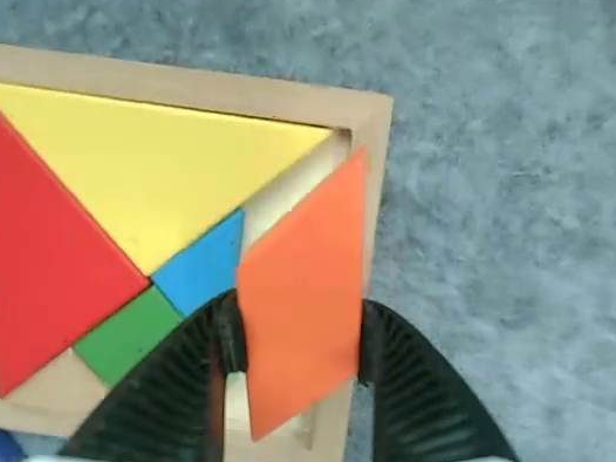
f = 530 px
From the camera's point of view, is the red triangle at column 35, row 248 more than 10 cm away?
Yes.

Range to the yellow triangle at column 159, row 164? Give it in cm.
14.7

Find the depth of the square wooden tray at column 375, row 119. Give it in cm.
13.8

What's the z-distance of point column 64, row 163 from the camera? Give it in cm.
15.0

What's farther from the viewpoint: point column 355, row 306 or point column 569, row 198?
point column 569, row 198

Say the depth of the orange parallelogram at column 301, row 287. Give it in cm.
12.0

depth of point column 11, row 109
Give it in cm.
14.7

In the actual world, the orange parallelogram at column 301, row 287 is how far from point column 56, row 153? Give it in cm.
8.2

